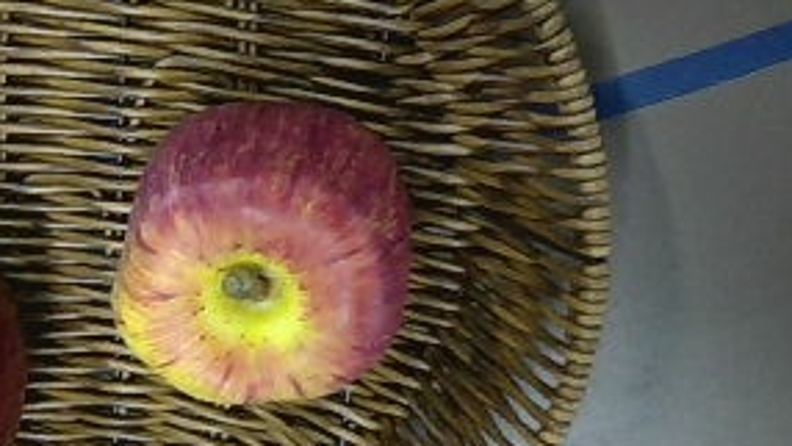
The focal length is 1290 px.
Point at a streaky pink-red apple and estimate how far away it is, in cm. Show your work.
Location: (270, 242)
Opposite edges: (263, 103), (263, 400)
Size in pixels = 400 − 103 = 297 px
Physical size ≈ 6.6 cm
Distance = focal length × physical size / size in pixels = 1290 × 6.6 / 297 = 28.7 cm
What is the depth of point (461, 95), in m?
0.328
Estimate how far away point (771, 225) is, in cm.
34.4
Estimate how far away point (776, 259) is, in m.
0.346
